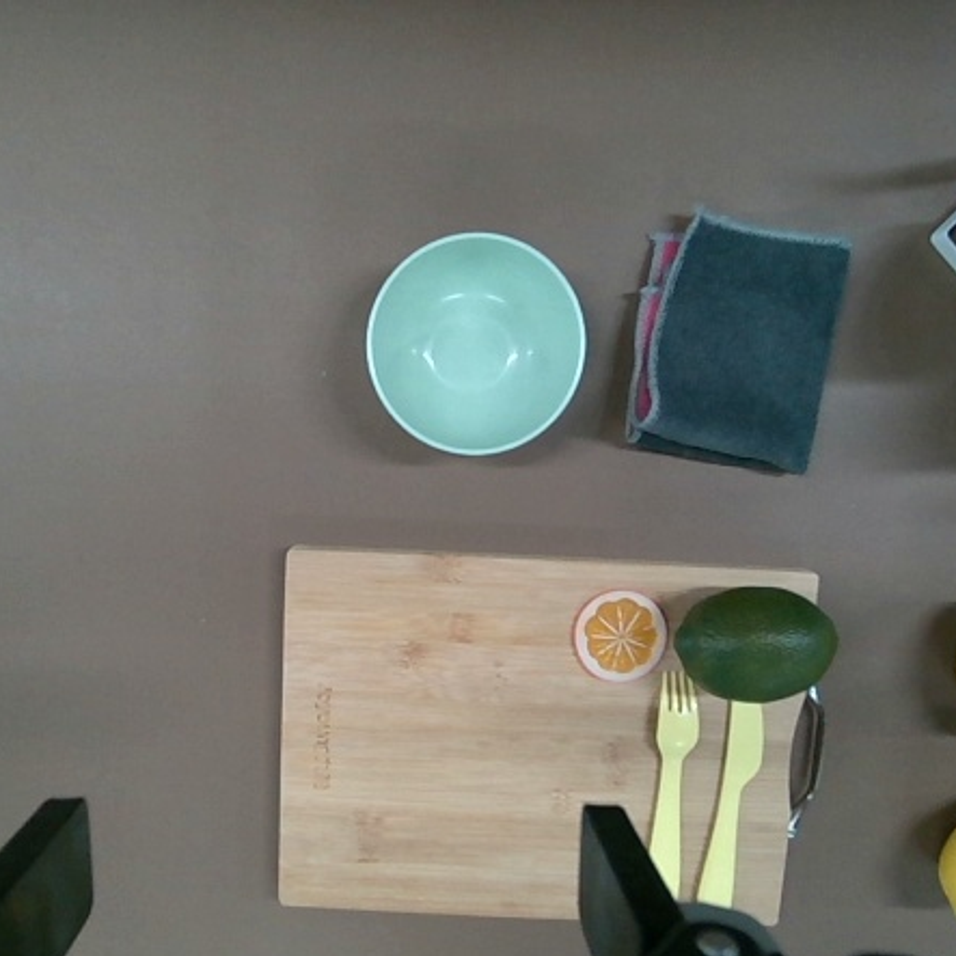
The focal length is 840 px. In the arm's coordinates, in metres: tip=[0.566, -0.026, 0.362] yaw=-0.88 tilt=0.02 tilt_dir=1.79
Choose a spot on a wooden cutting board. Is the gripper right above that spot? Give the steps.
Wooden cutting board: at (452, 739)
Going straight down, the gripper lands at: (387, 558)
Offset right in the image ≈ 0.040 m
Offset up in the image ≈ -0.116 m
Image right, in the arm's axes = (cos(yaw), sin(yaw)) = (cos(-0.88), sin(-0.88)) = (0.637, -0.771)
Image up, in the arm's axes = (-sin(yaw), cos(yaw)) = (0.771, 0.637)
Move = offset right · image right + offset up · image up = 0.040 · (0.637, -0.771) + (-0.116) · (0.771, 0.637) = (-0.064, -0.105) m
Goal = tip + move = (0.566, -0.026) + (-0.064, -0.105) = (0.502, -0.131) m
Distance to move = √((-0.064)² + (-0.105)²) = 0.123 m
Lined up (within 0.02 m)? 0.123 ≥ 0.02, so no
